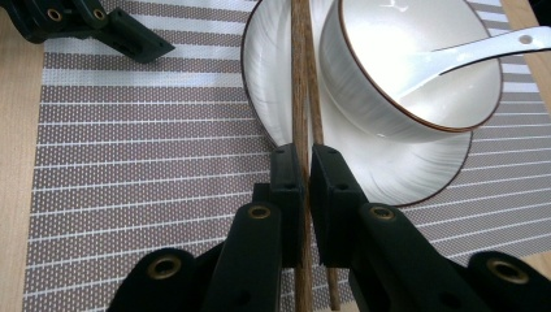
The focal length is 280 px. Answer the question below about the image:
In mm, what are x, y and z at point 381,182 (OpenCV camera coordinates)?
(74, 19, 197)

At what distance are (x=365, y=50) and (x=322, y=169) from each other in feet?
0.47

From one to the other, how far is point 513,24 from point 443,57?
0.24 metres

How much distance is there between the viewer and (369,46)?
0.649 feet

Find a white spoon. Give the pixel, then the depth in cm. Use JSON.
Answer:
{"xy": [468, 55], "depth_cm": 17.9}

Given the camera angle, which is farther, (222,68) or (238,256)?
(222,68)

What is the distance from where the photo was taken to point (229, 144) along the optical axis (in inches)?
7.36

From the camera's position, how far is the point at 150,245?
157mm

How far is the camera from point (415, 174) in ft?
0.67

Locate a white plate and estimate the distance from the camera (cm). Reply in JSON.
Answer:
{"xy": [267, 78], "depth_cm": 19.6}

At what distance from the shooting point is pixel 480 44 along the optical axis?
0.584 ft

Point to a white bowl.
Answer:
(390, 98)

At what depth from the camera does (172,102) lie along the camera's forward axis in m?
0.18

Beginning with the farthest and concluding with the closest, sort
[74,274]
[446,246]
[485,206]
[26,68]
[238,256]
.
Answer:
[485,206] → [446,246] → [26,68] → [74,274] → [238,256]

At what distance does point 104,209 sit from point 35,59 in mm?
102

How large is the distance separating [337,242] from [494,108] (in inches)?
5.71

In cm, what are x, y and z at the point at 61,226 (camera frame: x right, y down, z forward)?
(-11.3, 3.8, 14.8)

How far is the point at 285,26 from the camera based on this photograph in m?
0.21

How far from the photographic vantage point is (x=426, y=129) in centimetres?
14.5

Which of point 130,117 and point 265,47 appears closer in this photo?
point 130,117
